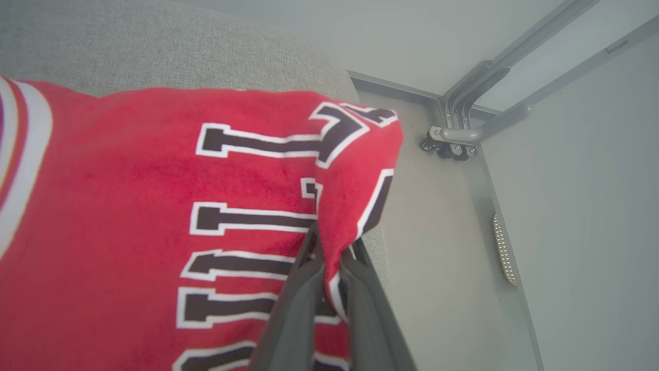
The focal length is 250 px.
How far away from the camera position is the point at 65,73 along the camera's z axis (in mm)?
153

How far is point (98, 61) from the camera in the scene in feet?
0.533
